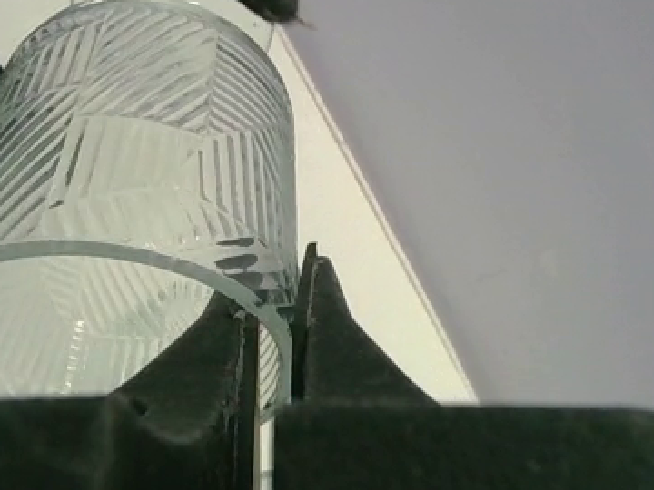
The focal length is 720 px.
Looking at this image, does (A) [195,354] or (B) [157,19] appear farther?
(B) [157,19]

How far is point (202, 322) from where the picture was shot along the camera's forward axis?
108 millimetres

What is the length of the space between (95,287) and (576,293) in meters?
0.495

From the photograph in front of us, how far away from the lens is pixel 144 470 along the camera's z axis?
4.3 cm

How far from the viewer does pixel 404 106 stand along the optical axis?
623mm

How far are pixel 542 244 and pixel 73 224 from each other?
1.723 feet

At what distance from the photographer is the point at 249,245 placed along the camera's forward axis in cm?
11.8

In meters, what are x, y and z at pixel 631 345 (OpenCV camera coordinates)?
(0.237, 0.078, 0.567)

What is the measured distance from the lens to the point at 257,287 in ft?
0.375

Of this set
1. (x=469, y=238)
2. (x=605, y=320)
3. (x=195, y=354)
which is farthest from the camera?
(x=469, y=238)

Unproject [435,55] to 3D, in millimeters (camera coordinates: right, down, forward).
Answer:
(91, -160, 591)

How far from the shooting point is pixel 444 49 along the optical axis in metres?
0.585

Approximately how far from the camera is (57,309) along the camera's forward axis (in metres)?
0.147

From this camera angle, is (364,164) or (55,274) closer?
(55,274)

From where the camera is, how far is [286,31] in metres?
0.673

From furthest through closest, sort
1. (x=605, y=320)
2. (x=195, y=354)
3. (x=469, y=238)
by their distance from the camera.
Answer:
(x=469, y=238) > (x=605, y=320) > (x=195, y=354)

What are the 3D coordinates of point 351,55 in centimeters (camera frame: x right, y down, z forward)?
(2.2, -17.3, 64.0)

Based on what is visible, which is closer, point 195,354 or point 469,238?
point 195,354

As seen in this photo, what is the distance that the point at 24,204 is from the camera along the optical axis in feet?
0.354

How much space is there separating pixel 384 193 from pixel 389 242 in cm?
4.6

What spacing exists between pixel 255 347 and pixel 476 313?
1.836 feet

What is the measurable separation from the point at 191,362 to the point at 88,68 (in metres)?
0.064

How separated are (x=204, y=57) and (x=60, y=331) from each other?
0.064m
